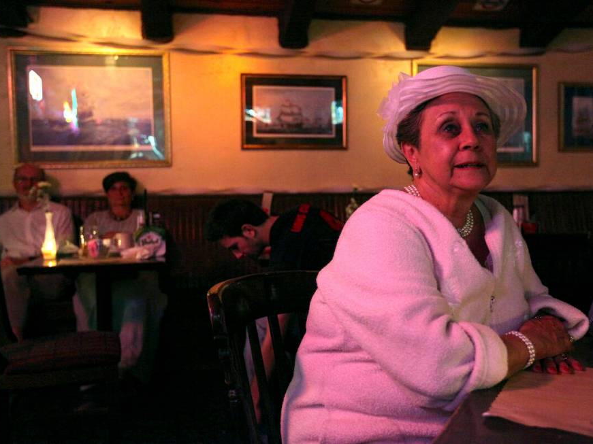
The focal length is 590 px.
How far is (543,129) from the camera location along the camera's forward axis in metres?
5.87

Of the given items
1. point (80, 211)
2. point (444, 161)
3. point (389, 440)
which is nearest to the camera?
point (389, 440)

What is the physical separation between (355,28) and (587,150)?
264 cm

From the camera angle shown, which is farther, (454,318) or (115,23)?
(115,23)

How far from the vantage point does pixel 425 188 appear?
133 centimetres

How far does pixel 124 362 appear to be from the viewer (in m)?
3.85

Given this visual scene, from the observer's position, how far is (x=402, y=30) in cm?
567

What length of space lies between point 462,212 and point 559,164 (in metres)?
5.13

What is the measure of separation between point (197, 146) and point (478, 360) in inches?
184

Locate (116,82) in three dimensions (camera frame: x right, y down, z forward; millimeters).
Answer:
(-1602, -1239, 5185)

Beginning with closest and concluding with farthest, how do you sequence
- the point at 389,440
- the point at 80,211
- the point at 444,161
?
the point at 389,440, the point at 444,161, the point at 80,211

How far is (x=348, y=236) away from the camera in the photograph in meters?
1.13

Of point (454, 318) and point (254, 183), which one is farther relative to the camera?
point (254, 183)

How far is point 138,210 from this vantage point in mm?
4860

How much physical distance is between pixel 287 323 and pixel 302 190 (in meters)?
3.36

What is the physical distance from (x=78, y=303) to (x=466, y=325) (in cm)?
357

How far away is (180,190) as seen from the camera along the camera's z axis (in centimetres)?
532

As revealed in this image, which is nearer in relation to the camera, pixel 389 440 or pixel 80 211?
pixel 389 440

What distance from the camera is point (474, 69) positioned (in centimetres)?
584

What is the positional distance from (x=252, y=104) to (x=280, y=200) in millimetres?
932

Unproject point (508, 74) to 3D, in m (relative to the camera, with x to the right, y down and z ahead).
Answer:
(2.10, -1.46, 5.82)

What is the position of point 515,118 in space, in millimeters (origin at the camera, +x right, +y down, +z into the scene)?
(530, -251, 1426)

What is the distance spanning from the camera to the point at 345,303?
1.04 m
